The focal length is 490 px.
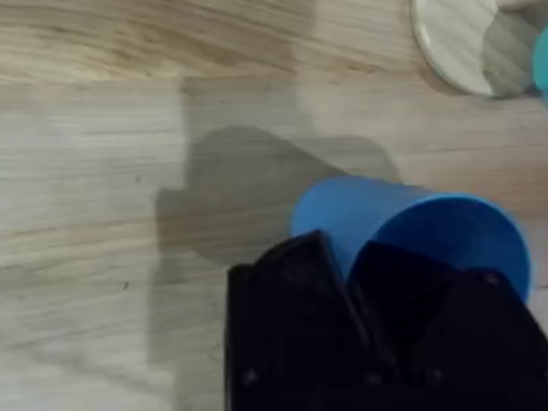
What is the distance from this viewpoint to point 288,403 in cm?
10.6

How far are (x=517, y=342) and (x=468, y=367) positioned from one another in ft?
0.070

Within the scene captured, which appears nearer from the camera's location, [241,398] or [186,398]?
[241,398]

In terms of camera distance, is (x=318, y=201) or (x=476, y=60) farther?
(x=476, y=60)

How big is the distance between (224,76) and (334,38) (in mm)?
62

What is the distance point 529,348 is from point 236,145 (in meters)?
0.166

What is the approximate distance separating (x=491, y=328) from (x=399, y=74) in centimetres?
17.0

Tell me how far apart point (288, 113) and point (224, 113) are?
1.37 inches

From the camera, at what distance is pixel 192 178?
25.7cm

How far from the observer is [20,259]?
0.240 meters

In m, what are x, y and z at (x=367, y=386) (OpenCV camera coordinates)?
(0.021, 0.041, 0.113)

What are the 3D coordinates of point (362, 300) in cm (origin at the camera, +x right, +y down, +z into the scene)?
(2.9, 3.1, 16.5)

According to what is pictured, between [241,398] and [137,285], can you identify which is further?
[137,285]

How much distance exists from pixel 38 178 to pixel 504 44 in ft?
0.841

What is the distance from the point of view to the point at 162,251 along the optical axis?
26.0 cm

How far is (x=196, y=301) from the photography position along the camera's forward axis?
27.2 cm

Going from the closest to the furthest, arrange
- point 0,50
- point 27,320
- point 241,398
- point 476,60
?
1. point 241,398
2. point 0,50
3. point 27,320
4. point 476,60

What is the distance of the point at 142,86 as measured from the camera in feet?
0.790

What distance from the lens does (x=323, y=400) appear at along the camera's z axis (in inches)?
4.20

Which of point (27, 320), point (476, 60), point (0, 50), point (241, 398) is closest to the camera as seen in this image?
point (241, 398)

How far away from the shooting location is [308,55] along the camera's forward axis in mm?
262

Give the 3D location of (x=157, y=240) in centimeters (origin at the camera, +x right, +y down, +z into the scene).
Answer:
(-6.3, 1.9, 25.8)

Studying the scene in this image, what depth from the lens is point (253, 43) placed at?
0.253 meters
